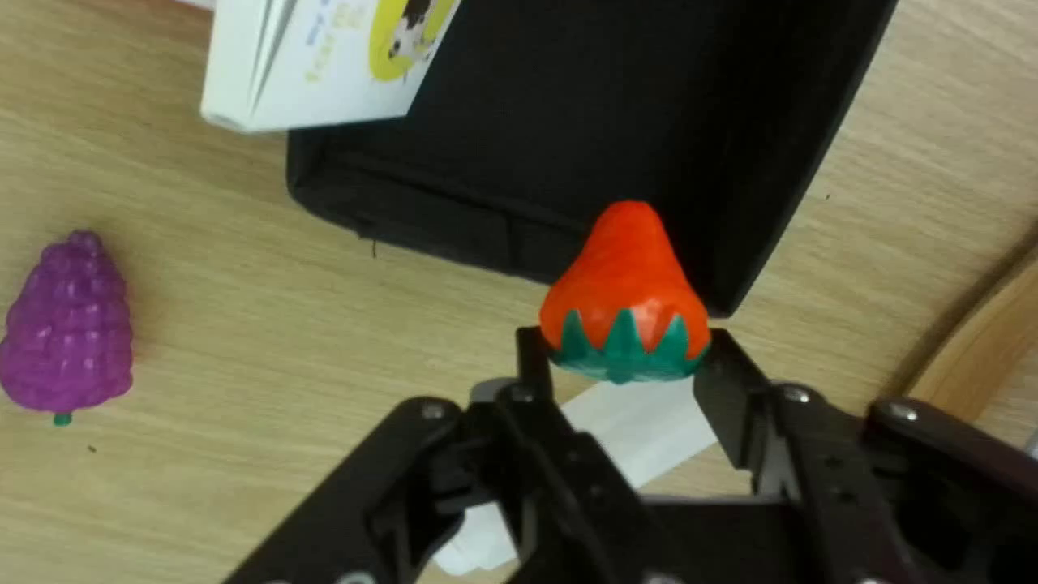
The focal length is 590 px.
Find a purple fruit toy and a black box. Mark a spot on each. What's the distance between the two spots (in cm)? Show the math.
Purple fruit toy: at (69, 325), depth ≈ 23.5 cm
Black box: at (568, 105), depth ≈ 24.5 cm
Difference across the image ≈ 21.8 cm
Depth difference = 24.5 − 23.5 = 1.0 cm
Distance = √(difference across the image² + depth difference²) = √(21.8² + 1.0²) = 21.8 cm
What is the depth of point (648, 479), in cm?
32.8
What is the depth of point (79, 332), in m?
0.24
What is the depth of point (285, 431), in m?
0.31
